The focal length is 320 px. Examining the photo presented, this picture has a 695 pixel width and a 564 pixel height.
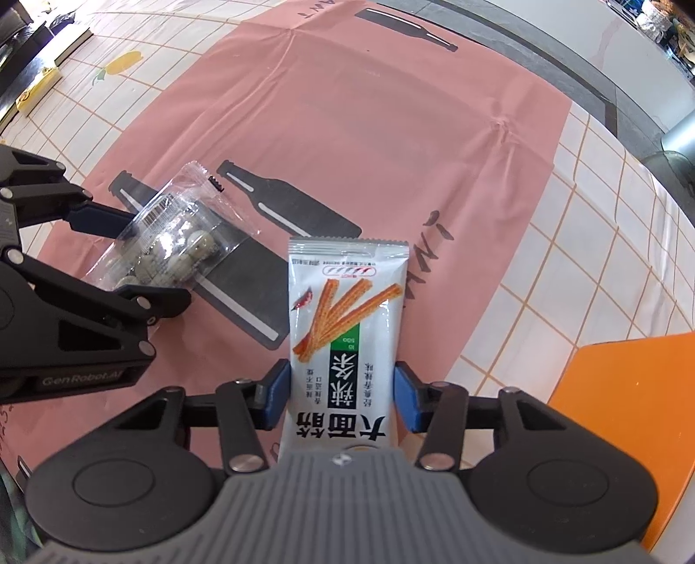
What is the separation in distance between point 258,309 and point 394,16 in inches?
10.74

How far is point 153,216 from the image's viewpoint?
6.07 inches

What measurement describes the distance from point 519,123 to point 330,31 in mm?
164

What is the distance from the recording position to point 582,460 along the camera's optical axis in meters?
0.047

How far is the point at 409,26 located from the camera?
0.205 m

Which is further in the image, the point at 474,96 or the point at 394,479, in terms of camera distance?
the point at 474,96

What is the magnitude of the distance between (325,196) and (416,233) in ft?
0.173

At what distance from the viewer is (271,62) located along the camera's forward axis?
0.633 feet

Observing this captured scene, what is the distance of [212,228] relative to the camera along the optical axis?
0.160 m

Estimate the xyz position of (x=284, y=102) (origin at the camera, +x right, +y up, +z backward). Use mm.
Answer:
(-39, 124, -185)

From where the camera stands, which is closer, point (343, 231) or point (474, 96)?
point (343, 231)

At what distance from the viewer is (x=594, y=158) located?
0.607 ft

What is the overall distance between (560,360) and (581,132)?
0.188 metres

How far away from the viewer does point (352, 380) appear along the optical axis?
4.85 inches

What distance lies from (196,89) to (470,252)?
0.220 metres

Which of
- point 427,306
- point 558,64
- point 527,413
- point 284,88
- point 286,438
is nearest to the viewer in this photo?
point 527,413

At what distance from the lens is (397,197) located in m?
0.172

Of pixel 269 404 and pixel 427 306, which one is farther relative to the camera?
pixel 427 306

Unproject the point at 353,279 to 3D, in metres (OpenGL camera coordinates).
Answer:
(0.004, 0.005, -0.131)

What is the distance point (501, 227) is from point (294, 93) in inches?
6.19

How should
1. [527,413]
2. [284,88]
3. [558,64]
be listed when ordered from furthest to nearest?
1. [558,64]
2. [284,88]
3. [527,413]

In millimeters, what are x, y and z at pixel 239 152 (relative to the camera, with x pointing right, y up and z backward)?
(-63, 84, -177)

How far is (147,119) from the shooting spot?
0.184 m
